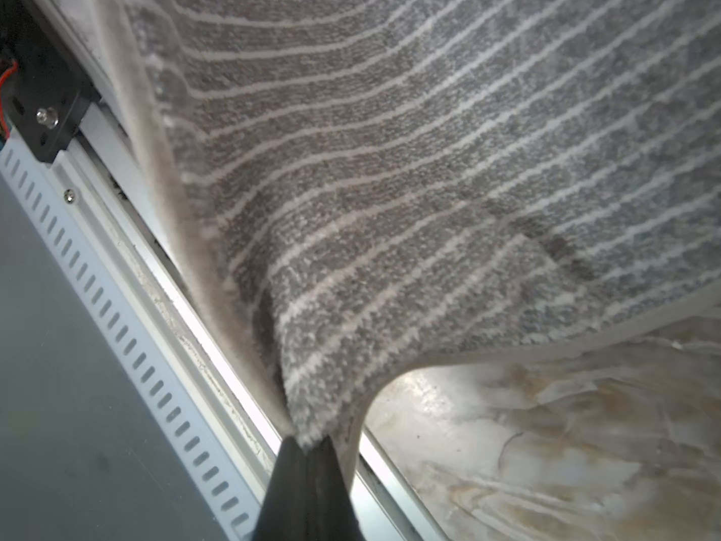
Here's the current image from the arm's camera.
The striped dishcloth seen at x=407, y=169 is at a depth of 14 cm.
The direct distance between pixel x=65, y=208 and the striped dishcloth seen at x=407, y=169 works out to 25 cm.
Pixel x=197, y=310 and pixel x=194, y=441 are 8 cm apart.
